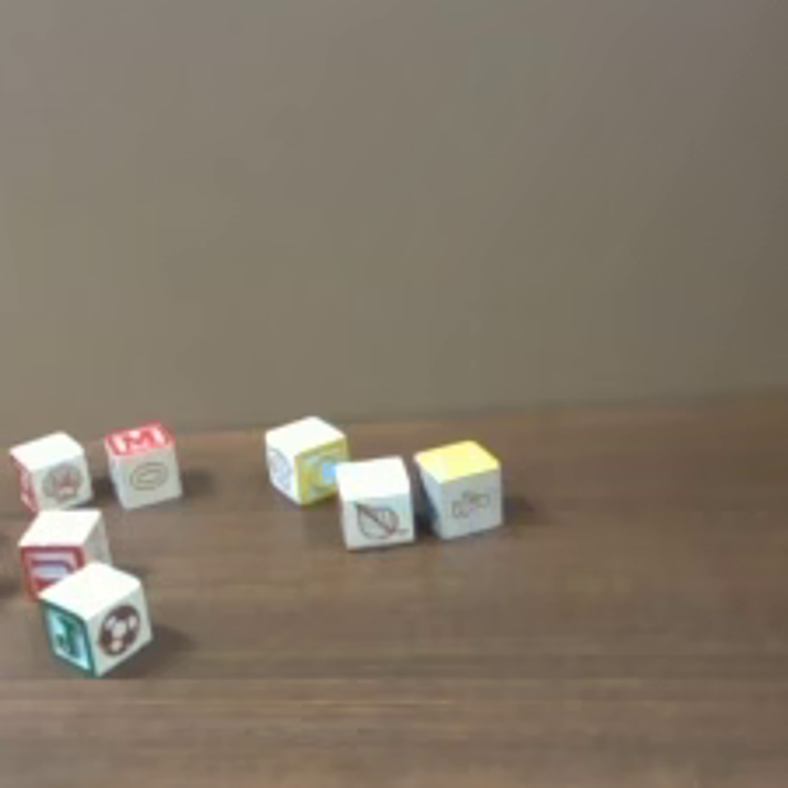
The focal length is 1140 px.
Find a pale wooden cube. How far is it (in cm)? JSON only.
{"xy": [92, 604], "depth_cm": 44.2}
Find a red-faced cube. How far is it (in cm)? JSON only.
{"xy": [61, 541], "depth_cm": 48.9}
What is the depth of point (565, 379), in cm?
61.5
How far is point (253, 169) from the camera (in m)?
0.584
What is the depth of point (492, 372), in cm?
61.9
